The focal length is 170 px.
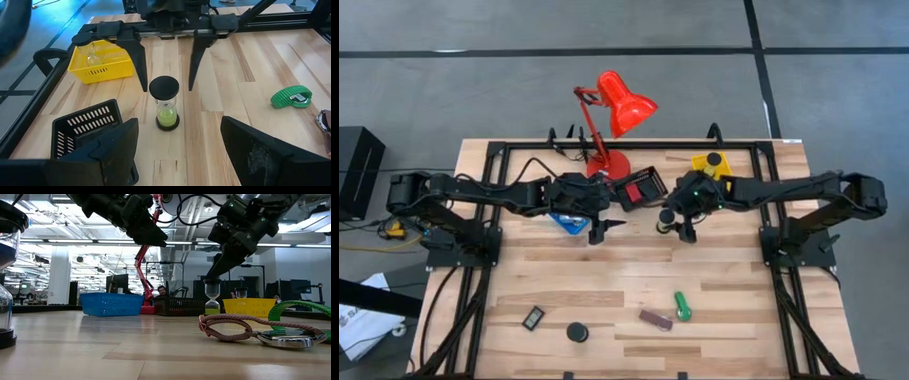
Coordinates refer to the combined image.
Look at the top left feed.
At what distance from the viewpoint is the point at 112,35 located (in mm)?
219

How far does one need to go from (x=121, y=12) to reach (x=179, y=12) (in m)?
2.94

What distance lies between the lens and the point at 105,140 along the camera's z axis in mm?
71

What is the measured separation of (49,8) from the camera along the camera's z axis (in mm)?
3207

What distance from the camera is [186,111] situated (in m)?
0.34

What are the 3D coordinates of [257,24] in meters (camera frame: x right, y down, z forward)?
(0.275, -0.214, 0.507)

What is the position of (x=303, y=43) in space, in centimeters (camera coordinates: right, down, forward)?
(37.7, -14.2, 45.5)

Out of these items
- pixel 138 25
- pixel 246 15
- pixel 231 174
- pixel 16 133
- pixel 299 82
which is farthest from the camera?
pixel 246 15

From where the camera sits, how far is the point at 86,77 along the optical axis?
15.68 inches

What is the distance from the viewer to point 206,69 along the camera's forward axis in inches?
16.52

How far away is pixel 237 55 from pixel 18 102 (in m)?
2.01

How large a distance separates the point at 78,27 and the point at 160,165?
9.581 ft

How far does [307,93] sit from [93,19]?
0.72 meters

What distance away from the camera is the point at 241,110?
1.089 feet

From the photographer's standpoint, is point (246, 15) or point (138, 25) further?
point (246, 15)

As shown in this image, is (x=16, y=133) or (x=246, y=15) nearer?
(x=16, y=133)

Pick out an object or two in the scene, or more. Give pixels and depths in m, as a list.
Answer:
- upright black-capped green-sand hourglass [167,103]: 0.256 m

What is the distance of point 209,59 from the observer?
445mm
